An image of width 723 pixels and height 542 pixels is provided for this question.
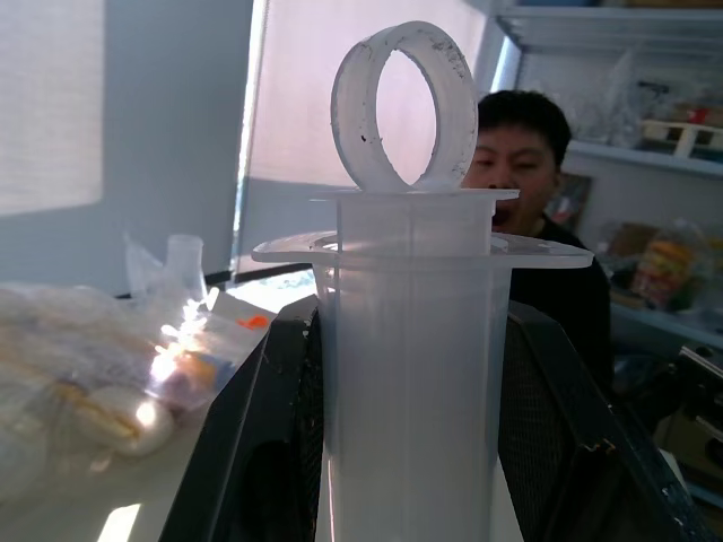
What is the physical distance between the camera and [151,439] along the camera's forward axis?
0.41 meters

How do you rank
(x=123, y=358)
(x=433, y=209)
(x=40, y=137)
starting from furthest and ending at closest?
(x=40, y=137) > (x=123, y=358) > (x=433, y=209)

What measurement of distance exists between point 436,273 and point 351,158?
0.083ft

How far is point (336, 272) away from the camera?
0.265 ft

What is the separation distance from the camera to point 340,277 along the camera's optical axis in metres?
0.08

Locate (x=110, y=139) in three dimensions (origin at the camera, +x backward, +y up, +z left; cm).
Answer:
(-80.5, 24.5, 45.7)

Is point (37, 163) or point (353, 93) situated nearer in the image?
point (353, 93)

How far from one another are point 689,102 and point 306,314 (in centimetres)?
159.6

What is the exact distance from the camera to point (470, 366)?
80 millimetres

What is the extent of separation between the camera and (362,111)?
7.7 cm

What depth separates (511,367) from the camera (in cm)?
8.0

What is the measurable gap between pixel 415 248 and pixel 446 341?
0.02m

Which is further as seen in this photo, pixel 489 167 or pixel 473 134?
pixel 489 167

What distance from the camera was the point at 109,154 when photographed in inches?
31.93

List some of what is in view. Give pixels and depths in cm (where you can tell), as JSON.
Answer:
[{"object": "person", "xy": [541, 169], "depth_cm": 82.3}, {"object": "plunger ring", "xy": [406, 104]}]

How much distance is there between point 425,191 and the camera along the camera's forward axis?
7.9cm

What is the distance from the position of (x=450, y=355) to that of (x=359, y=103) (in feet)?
0.15

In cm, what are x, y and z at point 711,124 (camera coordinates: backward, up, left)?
(-120.5, 41.0, -97.3)
